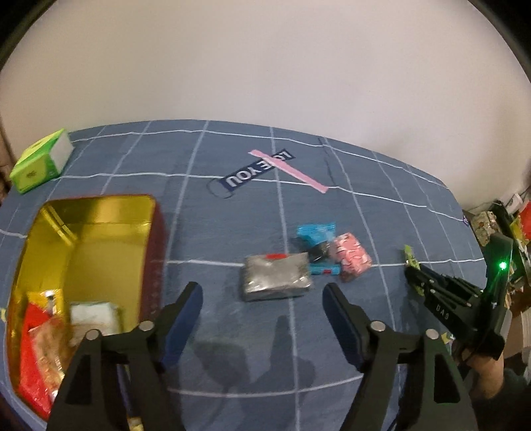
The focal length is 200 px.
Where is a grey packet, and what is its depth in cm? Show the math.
Pixel: (277, 277)
Endpoints: (242, 279), (310, 273)
Span in the image = √((310 - 242)² + (279 - 273)²) = 68 px
Actual span ≈ 6.1 cm
Depth = focal length · actual span / span in the image = 200 · 6.1 / 68 = 17.9 cm
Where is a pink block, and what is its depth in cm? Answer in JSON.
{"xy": [352, 257], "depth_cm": 20.0}
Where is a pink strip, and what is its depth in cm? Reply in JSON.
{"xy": [292, 171], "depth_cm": 30.2}
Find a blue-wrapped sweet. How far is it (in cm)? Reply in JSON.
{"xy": [315, 234], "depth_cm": 20.6}
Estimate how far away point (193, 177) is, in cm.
26.1
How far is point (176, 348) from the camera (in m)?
0.067
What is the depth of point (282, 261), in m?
0.182
